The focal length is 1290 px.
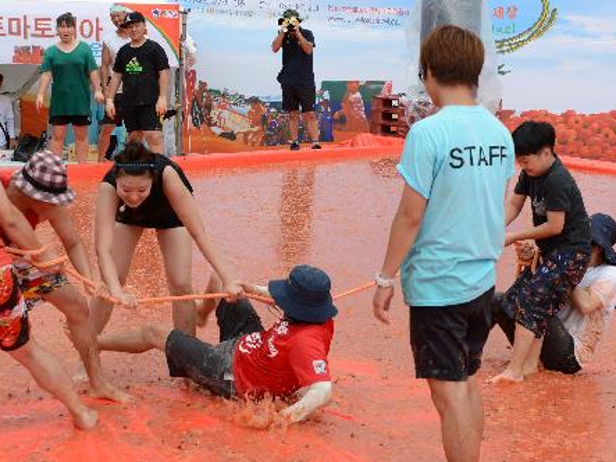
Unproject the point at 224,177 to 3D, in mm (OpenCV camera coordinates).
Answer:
(-932, -598, 14433)

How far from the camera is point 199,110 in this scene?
17729 mm

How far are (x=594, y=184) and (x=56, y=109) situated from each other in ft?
19.8

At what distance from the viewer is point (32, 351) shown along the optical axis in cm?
550

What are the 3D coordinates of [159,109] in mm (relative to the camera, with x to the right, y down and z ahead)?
(-1530, -1252, 13256)

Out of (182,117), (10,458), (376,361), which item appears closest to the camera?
(10,458)

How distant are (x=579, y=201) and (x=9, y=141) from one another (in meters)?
10.2

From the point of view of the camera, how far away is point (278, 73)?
692 inches

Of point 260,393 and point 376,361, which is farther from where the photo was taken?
point 376,361

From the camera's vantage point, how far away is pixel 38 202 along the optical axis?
5.68 meters

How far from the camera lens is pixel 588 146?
61.5 ft

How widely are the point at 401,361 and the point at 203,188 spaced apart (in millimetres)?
6600

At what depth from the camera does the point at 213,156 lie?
15.7 metres

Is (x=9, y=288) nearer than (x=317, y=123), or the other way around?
(x=9, y=288)

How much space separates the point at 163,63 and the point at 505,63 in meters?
7.90

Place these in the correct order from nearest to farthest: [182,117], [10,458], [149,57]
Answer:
[10,458] → [149,57] → [182,117]

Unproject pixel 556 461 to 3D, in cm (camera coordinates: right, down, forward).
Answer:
(108, 100, 569)

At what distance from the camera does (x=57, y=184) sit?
5.57m

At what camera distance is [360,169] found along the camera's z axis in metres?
15.4

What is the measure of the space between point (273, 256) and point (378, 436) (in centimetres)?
409

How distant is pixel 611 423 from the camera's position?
20.4 feet

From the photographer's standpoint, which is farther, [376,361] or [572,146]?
[572,146]

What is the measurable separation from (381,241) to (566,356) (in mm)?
3895
